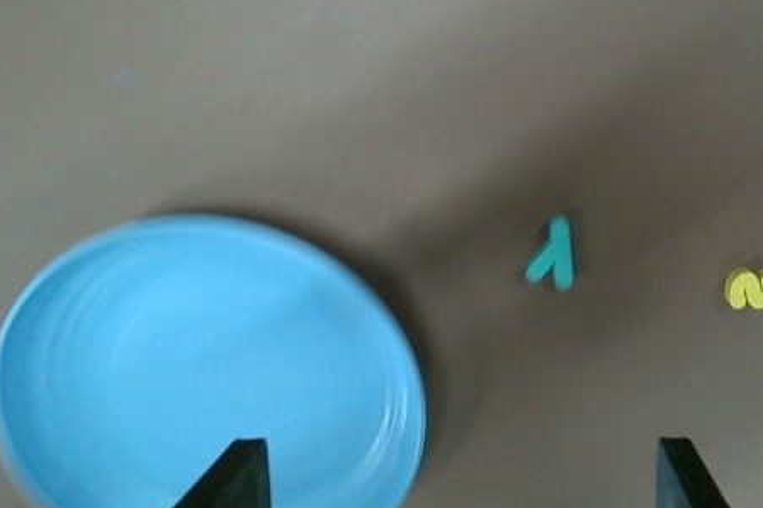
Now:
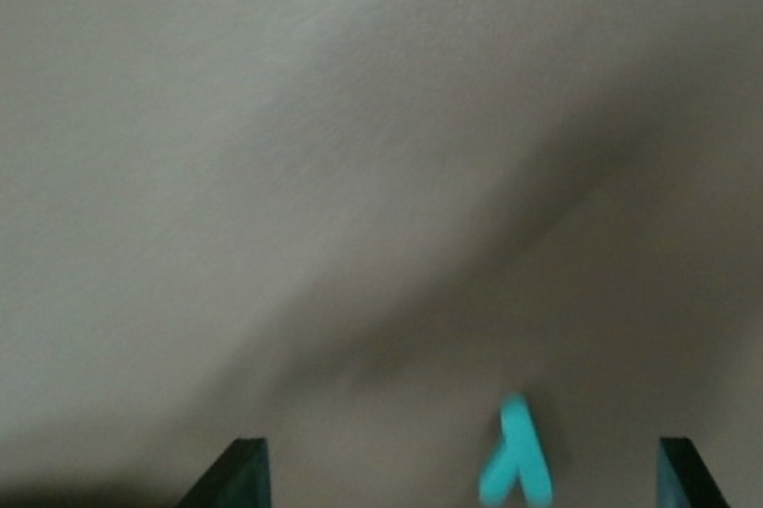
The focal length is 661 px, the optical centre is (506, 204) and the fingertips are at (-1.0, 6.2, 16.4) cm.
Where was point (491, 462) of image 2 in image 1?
[537, 254]
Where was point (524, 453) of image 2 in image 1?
[560, 250]
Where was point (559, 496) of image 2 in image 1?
[575, 286]
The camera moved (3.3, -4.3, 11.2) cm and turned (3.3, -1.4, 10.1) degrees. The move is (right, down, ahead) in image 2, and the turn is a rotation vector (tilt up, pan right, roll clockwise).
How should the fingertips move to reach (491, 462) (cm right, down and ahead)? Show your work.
Match in image 1: (537, 254)
Lens distortion: small
Without the rotation = (537, 254) rotated by (-3.3, 1.4, -10.1) degrees = (565, 285)
Parallax in y = 285 − 462 = -177 px
Pixels from centre = 285 − 204 = 81 px
Depth = (focal length × move down − pixels from centre × move ahead) ÷ parallax = (661 × (-4.3) − 81 × 11.2) ÷ (-177) = (-2842.3 − 907.2) ÷ (-177) = -3749.5 ÷ (-177) = 21.2 cm
Right of the camera = (x − centre x) × depth ÷ focal length = (491 − 506) × 21.2 ÷ 661 = -0.5 cm
Down from the camera = (y − centre y) × depth ÷ focal length = (462 − 204) × 21.2 ÷ 661 = 8.3 cm
Offset = (right, down, depth) − fingertips = (-0.5, 8.3, 21.2) − (-1.0, 6.2, 16.4) = (0.5, 2.1, 4.8) cm
Is that point where the fingertips would close? no
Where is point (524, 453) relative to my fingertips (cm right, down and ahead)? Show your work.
Match in image 1: (560, 250)
Lens distortion: small
Without the rotation = (560, 250) rotated by (-3.3, 1.4, -10.1) degrees = (587, 277)
Parallax in y = 277 − 453 = -176 px
Pixels from centre = 277 − 204 = 73 px
Depth = (focal length × move down − pixels from centre × move ahead) ÷ parallax = (661 × (-4.3) − 73 × 11.2) ÷ (-176) = (-2842.3 − 817.6) ÷ (-176) = -3659.9 ÷ (-176) = 20.8 cm
Right of the camera = (x − centre x) × depth ÷ focal length = (524 − 506) × 20.8 ÷ 661 = 0.6 cm
Down from the camera = (y − centre y) × depth ÷ focal length = (453 − 204) × 20.8 ÷ 661 = 7.8 cm
Offset = (right, down, depth) − fingertips = (0.6, 7.8, 20.8) − (-1.0, 6.2, 16.4) = (1.6, 1.6, 4.4) cm
Is that point where the fingertips would close? no
